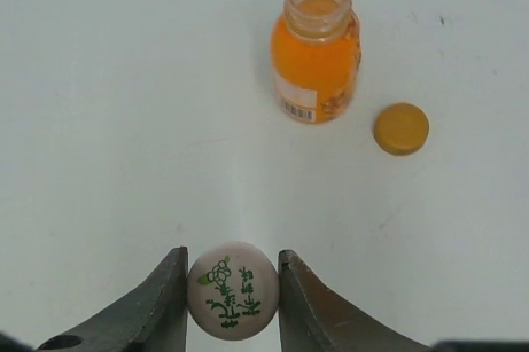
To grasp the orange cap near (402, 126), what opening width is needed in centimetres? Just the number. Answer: 4.0
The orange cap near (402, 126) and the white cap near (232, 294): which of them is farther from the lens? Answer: orange cap
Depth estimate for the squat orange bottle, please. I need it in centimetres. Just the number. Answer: 27.5
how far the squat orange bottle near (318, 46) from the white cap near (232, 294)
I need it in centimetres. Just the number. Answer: 19.4
